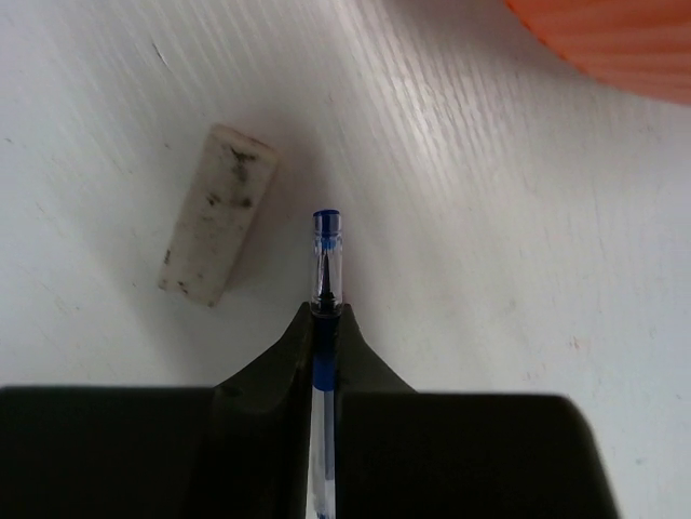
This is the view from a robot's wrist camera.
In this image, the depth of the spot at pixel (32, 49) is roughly 11 centimeters.
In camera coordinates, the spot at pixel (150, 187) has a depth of 13 centimeters.
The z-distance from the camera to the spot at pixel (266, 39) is 11 centimeters.
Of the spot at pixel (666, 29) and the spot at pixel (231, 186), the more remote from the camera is the spot at pixel (231, 186).
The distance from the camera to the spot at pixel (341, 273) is 14 centimeters.
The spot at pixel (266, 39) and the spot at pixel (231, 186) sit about 4 centimeters from each other.
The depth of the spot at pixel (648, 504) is 20 centimeters.
